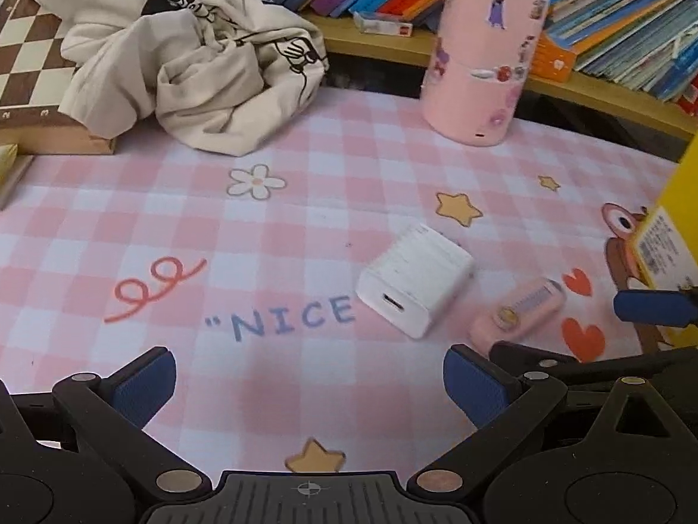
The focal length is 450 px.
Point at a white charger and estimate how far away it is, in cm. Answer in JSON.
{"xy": [414, 279], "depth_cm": 22.1}
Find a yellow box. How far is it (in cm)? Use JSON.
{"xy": [691, 244], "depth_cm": 22.7}
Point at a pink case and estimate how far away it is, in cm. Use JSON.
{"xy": [496, 5], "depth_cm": 27.5}
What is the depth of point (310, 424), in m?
0.190
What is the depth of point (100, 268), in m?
0.237
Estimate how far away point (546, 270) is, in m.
0.271
